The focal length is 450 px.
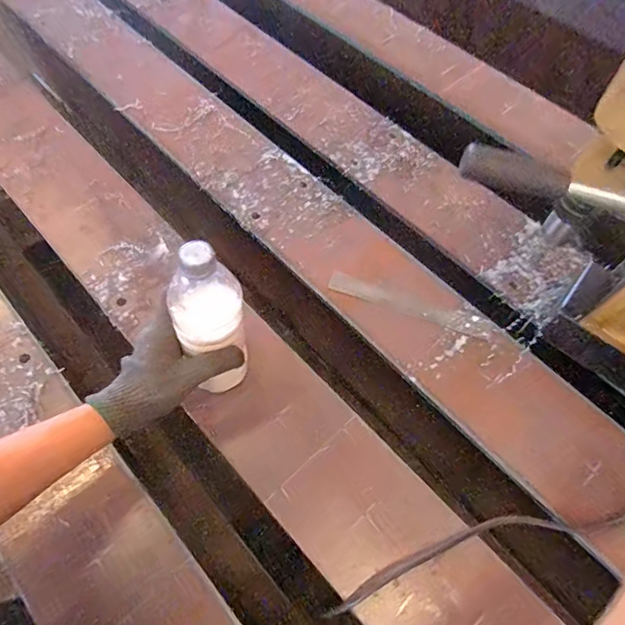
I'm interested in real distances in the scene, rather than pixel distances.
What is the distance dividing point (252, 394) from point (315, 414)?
0.083m

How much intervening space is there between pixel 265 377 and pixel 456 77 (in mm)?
747

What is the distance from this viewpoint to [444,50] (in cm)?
93.1

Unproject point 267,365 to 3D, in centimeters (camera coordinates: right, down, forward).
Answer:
(-5.6, 6.6, 56.4)

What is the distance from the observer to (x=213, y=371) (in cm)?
46.6

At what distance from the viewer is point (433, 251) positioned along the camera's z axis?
700 mm

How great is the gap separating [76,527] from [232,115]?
2.286 ft

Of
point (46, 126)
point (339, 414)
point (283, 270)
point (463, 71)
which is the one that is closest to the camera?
point (339, 414)

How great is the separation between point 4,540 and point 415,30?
43.78 inches

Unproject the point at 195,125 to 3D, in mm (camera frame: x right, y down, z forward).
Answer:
(-205, -329, 795)

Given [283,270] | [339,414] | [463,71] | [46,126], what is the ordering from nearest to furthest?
[339,414], [283,270], [46,126], [463,71]

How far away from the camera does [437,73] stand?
0.937 metres

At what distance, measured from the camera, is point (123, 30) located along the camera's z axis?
3.076 ft

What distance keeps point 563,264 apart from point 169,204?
622 millimetres

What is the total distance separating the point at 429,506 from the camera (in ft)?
1.677

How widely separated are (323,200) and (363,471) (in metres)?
0.415

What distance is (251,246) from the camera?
687 mm

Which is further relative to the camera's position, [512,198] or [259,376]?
[512,198]

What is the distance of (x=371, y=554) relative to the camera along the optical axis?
0.492 m

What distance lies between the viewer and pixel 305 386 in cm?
56.5

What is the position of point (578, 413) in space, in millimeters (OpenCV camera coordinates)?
(340, 128, 576)

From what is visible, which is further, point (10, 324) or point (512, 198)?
point (512, 198)

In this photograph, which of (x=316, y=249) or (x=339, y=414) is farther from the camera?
(x=316, y=249)
